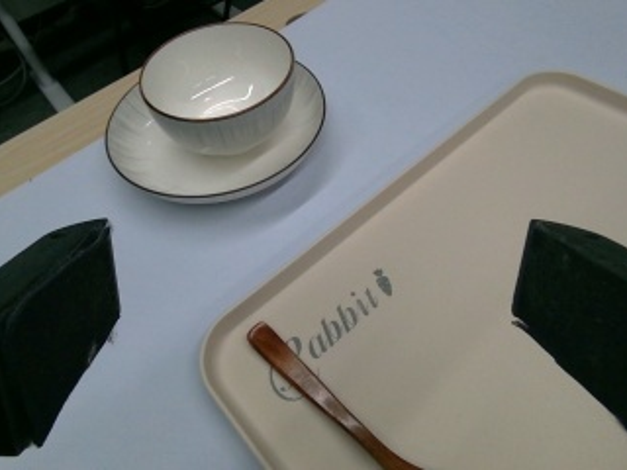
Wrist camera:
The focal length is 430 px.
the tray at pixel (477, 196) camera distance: 31.3 cm
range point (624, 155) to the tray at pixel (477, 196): 11.8 cm
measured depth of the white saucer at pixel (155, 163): 34.3 cm
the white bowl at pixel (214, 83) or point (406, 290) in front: point (406, 290)
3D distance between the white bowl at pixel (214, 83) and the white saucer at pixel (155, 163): 8.2 cm
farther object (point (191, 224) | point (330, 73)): point (330, 73)
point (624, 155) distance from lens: 32.9 cm
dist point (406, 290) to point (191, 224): 16.2 cm
